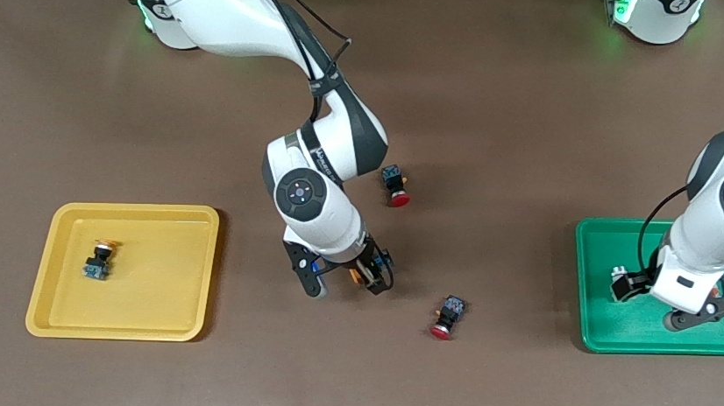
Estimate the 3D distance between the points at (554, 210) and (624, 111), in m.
0.28
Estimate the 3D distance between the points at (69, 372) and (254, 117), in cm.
60.0
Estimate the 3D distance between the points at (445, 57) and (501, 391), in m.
0.70
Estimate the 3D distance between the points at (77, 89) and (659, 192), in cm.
125.2
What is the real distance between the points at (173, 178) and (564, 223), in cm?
79.6
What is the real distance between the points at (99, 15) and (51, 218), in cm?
50.9
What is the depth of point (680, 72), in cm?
123.5
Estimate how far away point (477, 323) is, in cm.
105.6
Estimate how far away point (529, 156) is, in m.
1.18
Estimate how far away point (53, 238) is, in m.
1.11
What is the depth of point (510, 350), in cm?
103.9
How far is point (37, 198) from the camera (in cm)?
116.0
